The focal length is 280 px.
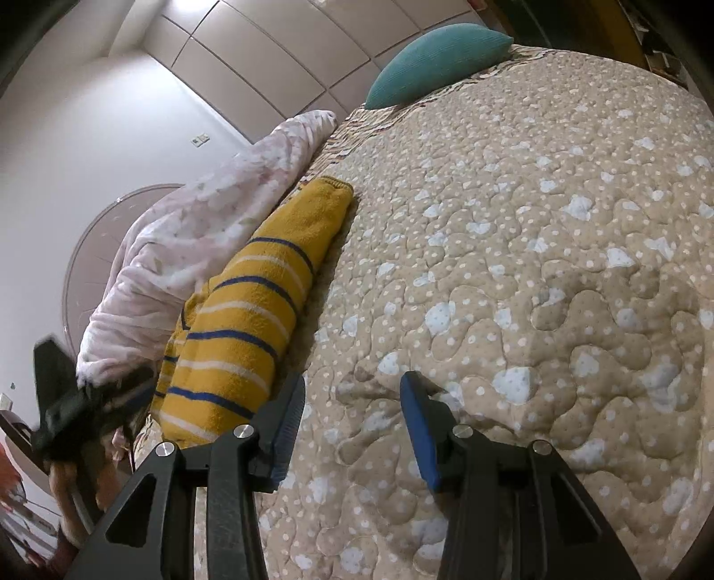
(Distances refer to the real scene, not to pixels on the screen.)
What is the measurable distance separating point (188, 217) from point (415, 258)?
676 mm

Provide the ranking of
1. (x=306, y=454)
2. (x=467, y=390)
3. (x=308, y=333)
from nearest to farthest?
1. (x=467, y=390)
2. (x=306, y=454)
3. (x=308, y=333)

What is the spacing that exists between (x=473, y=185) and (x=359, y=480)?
19.2cm

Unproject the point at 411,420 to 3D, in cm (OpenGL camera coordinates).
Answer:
(2.1, -4.1, -9.0)

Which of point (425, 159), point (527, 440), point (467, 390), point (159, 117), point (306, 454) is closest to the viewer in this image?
point (527, 440)

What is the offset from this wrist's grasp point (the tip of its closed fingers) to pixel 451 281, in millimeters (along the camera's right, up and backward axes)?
(48, 49, -2)

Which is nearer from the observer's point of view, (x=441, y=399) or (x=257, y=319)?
(x=441, y=399)

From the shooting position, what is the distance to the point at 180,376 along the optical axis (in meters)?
0.169

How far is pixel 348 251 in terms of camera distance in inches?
9.07

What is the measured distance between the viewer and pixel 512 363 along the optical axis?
0.288 ft

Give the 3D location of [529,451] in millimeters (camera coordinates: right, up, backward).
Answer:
(51, -42, -59)

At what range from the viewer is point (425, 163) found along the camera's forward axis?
245 mm

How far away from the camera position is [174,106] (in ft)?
4.869

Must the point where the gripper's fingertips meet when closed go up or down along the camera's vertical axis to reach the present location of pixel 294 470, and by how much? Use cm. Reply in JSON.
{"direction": "down", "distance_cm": 5.1}

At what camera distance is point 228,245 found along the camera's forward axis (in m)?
0.626

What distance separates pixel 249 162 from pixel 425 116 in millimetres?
581

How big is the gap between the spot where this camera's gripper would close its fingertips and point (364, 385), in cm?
0.5

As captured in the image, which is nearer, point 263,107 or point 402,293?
point 402,293

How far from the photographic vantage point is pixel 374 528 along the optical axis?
0.081 metres

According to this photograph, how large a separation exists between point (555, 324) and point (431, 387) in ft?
0.185

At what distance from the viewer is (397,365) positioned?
12.4 cm

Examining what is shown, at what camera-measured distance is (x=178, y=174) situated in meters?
1.559

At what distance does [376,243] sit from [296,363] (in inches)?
4.15

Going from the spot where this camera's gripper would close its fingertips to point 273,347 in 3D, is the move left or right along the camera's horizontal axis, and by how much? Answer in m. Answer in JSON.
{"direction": "left", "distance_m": 0.053}

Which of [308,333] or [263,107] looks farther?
[263,107]

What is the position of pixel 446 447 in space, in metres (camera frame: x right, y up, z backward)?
(0.028, -0.042, -0.070)

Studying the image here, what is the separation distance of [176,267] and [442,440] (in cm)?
68.6
